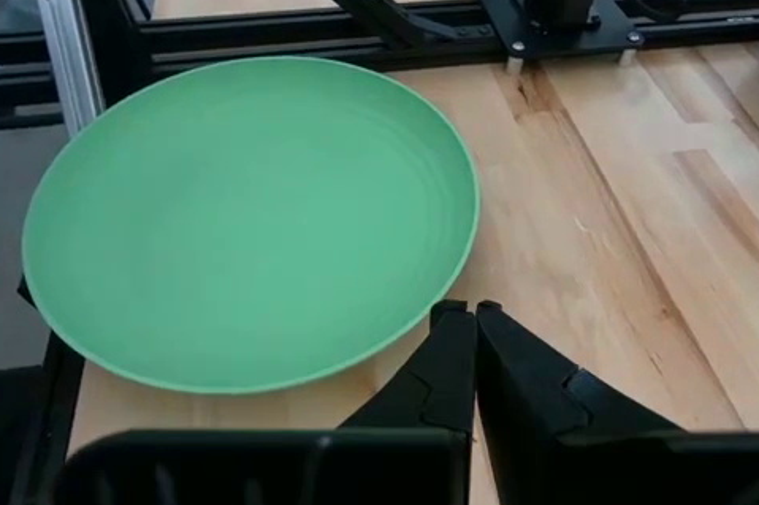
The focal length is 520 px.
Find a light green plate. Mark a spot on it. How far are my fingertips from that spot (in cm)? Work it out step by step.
Where the fingertips would meet: at (479, 322), depth ≈ 10.9 cm
Light green plate: at (252, 217), depth ≈ 33.3 cm
Forward = object depth - fingertip depth = 33.3 - 10.9 = 22.4 cm
Right of the fingertips ≈ -12.5 cm
Down from the fingertips ≈ -2.9 cm
Total distance = sqrt(forward^2 + right^2 + down^2) = sqrt(22.4^2 + (-12.5)^2 + (-2.9)^2) = 25.8 cm
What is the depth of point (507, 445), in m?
0.080
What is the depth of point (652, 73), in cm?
46.4
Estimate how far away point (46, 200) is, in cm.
29.1
